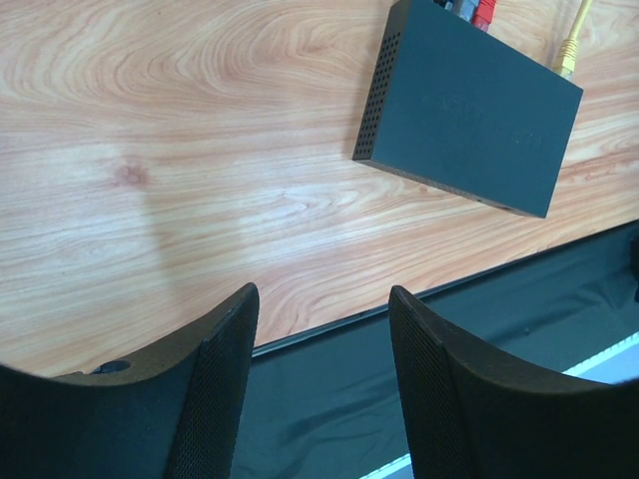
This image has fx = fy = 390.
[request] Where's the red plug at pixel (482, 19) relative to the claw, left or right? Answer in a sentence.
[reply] For alignment with the red plug at pixel (482, 19), the direction of travel is right.
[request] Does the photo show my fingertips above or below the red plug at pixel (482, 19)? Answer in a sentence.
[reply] In the photo, the fingertips are below the red plug at pixel (482, 19).
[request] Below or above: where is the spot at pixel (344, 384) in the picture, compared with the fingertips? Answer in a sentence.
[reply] In the picture, the spot at pixel (344, 384) is below the fingertips.
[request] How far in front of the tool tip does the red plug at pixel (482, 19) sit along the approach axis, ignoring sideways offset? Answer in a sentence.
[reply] The remaining forward travel before the fingers are even with the red plug at pixel (482, 19) is 19.0 centimetres.
